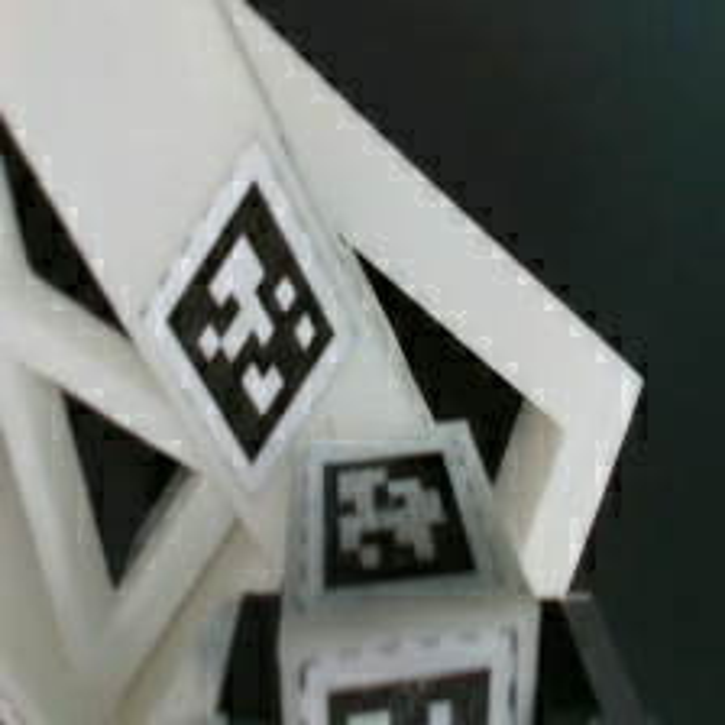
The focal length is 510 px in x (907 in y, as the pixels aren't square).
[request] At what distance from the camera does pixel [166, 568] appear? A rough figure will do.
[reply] Close to 10 cm.
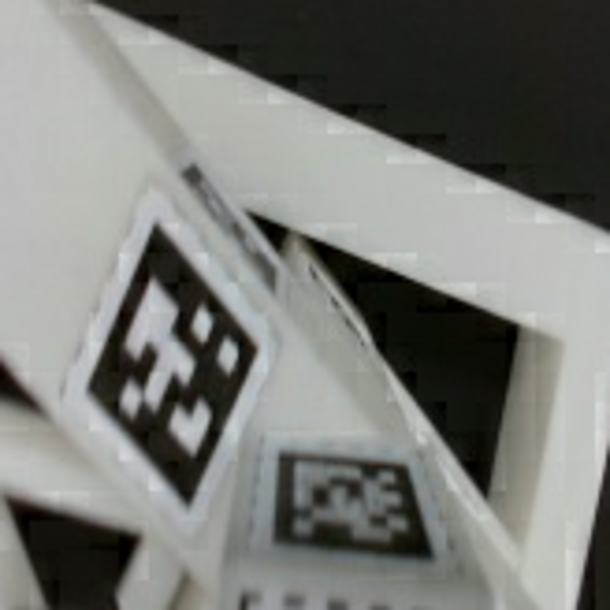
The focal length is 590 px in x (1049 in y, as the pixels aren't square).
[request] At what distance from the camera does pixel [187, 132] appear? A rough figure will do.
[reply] Close to 16 cm.
